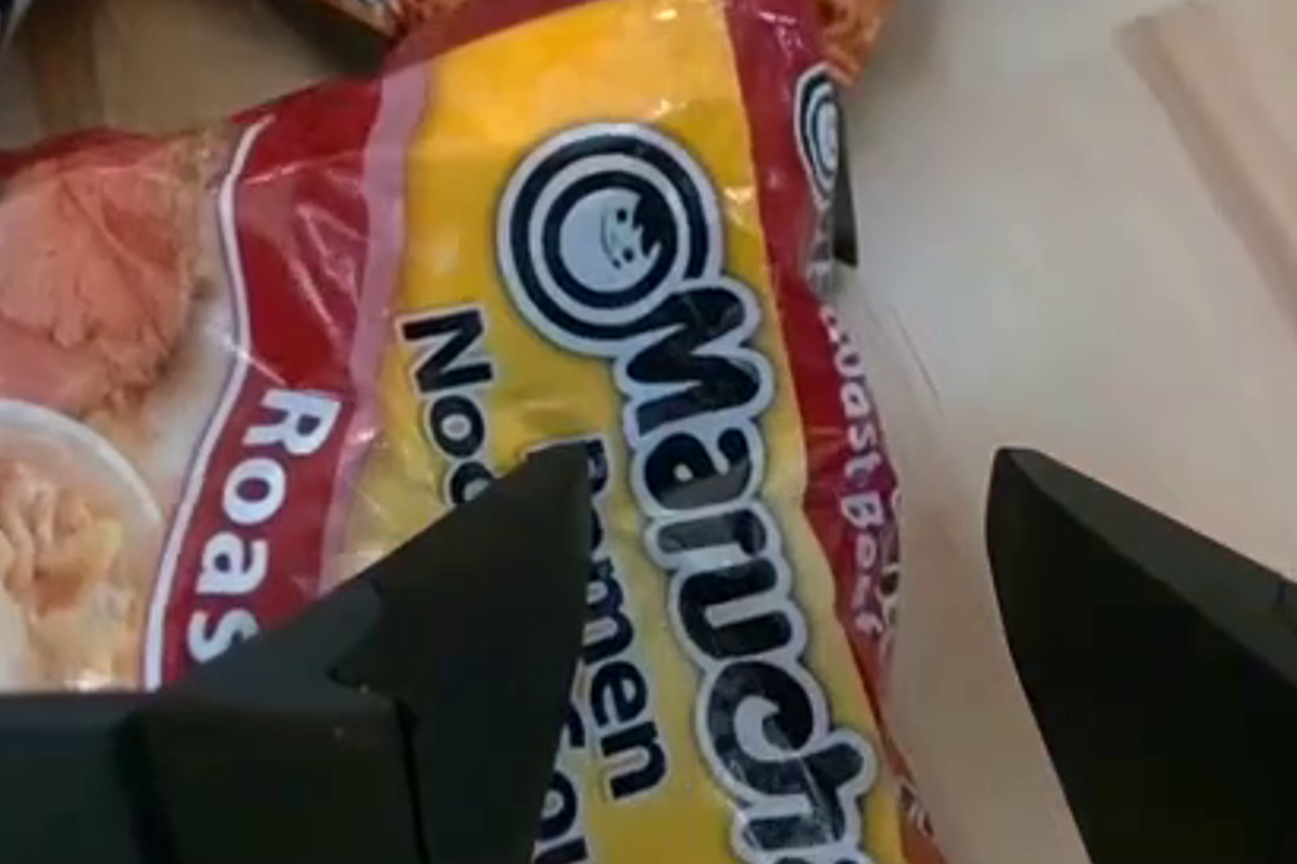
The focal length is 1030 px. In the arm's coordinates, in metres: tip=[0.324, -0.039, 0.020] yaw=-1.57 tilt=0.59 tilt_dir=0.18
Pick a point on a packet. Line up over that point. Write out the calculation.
Packet: pixel (260, 324)
Where the gripper would land: (800, 497)
Offset right in the image ≈ -0.055 m
Offset up in the image ≈ 0.018 m
Image right, in the arm's axes = (cos(yaw), sin(yaw)) = (cos(-1.57), sin(-1.57)) = (0.001, -1.000)
Image up, in the arm's axes = (-sin(yaw), cos(yaw)) = (1.000, 0.001)
Move = offset right · image right + offset up · image up = -0.055 · (0.001, -1.000) + 0.018 · (1.000, 0.001) = (0.018, 0.055) m
Target = tip + move = (0.324, -0.039) + (0.018, 0.055) = (0.342, 0.016) m
Length of the move = √(0.018² + 0.055²) = 0.058 m
Lined up before the move (within 0.02 m)? 0.058 ≥ 0.02, so no
